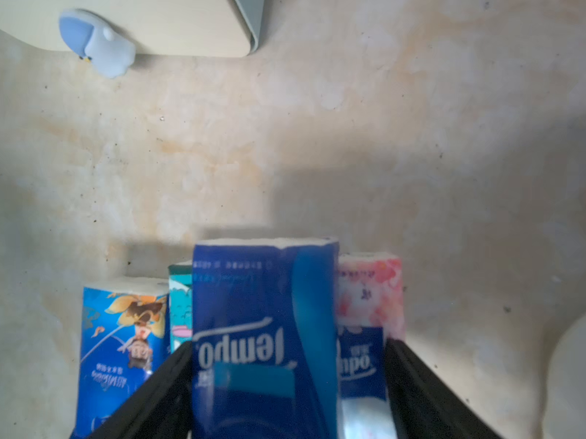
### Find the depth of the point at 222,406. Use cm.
6.9 centimeters

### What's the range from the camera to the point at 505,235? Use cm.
11.8 centimeters

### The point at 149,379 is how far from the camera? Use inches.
2.7 inches

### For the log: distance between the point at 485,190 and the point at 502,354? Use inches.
2.8 inches

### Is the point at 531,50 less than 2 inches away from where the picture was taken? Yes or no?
No

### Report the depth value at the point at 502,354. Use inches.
4.6 inches

